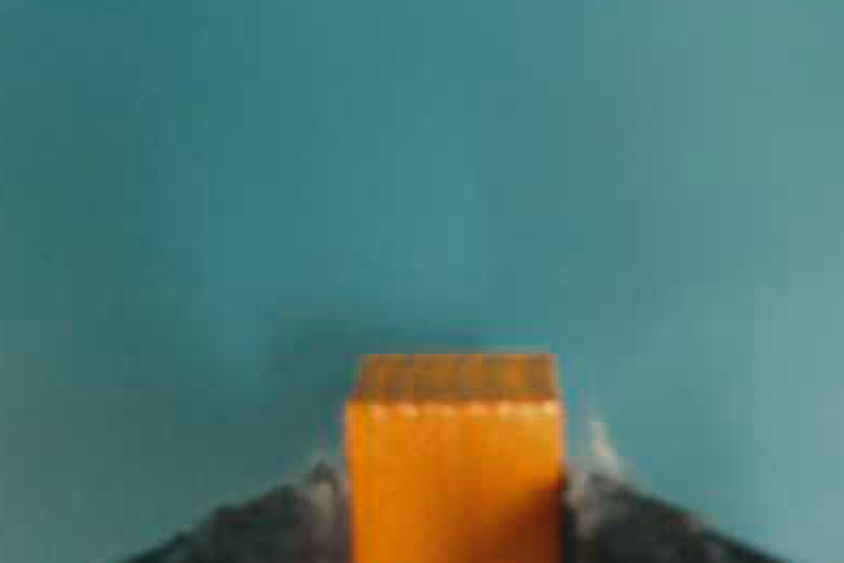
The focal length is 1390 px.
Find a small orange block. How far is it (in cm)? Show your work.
Pixel: (455, 474)
Endpoints: (348, 481), (561, 481)
Apparent size = 561 − 348 = 213 px
Real size ≈ 2.3 cm
Distance = focal length × real size ÷ apparent size = 1390 × 2.3 ÷ 213 = 15.0 cm
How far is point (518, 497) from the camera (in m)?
0.15
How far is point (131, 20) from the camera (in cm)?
22.4
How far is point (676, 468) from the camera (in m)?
0.22
